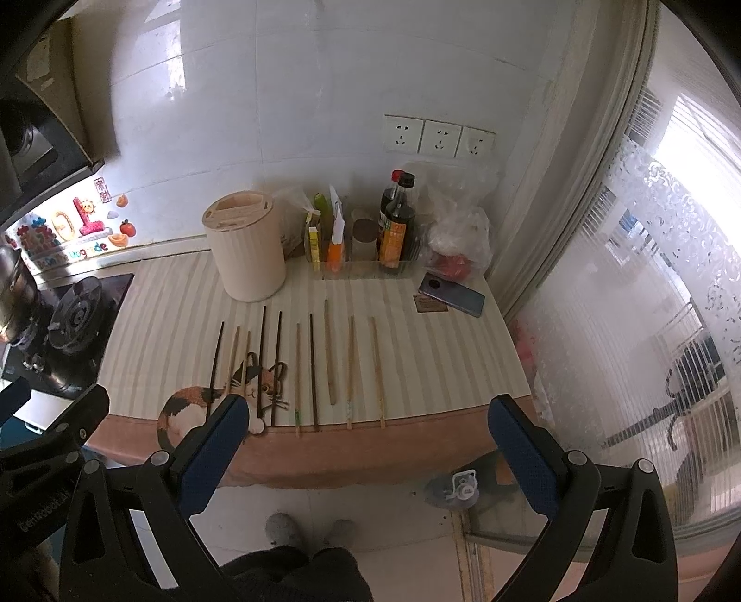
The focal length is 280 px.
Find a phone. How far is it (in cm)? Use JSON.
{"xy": [452, 297], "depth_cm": 60.8}
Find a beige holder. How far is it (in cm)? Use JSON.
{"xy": [246, 246], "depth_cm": 45.1}
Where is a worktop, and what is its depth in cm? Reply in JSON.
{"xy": [440, 361], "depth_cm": 51.5}
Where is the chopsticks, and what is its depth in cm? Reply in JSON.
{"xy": [312, 370], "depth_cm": 48.2}
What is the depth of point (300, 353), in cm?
50.3
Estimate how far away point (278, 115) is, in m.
0.42
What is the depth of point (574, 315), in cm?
49.4
